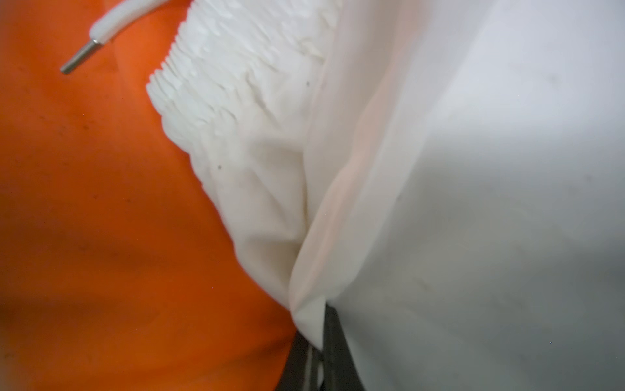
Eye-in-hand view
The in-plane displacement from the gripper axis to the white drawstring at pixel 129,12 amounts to 8.2 centimeters to the left and 11.1 centimeters up.
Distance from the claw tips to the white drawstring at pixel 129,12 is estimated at 14.9 centimeters.
